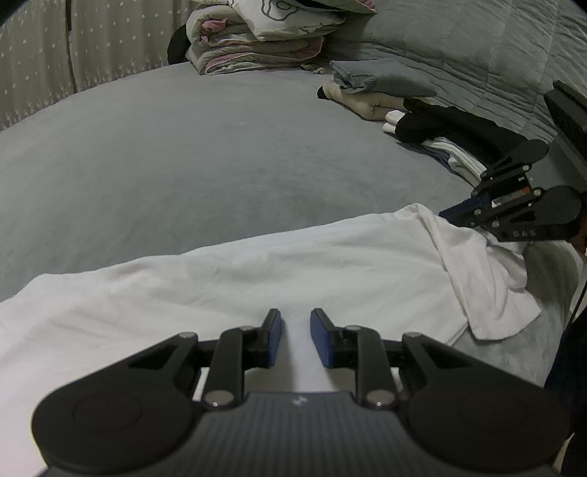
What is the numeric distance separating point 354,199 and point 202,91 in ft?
1.772

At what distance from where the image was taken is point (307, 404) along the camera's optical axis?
0.193 ft

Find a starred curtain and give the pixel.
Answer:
(92, 44)

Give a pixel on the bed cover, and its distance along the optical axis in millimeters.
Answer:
(165, 165), 283 millimeters

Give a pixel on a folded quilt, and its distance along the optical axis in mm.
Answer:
[263,50], 779 mm

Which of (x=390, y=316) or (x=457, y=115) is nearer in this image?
(x=390, y=316)

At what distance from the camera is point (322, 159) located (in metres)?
0.312

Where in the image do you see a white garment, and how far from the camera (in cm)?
[257, 272], 17.5 cm

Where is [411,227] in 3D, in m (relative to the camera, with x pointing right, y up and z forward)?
(0.093, 0.019, 0.215)

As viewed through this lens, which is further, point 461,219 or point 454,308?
point 461,219

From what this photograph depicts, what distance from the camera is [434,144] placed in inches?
13.43

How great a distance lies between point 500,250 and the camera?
19.8 centimetres

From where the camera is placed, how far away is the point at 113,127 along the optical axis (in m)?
0.391

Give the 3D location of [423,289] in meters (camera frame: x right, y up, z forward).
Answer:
(0.088, -0.028, 0.179)

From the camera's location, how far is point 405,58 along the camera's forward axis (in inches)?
26.02

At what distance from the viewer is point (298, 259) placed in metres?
0.185

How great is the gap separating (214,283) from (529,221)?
25.2cm

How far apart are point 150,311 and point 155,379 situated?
0.335 ft

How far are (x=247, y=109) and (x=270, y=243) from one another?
0.356 meters

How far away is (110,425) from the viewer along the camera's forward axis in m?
0.040

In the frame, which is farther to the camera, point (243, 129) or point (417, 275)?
point (243, 129)
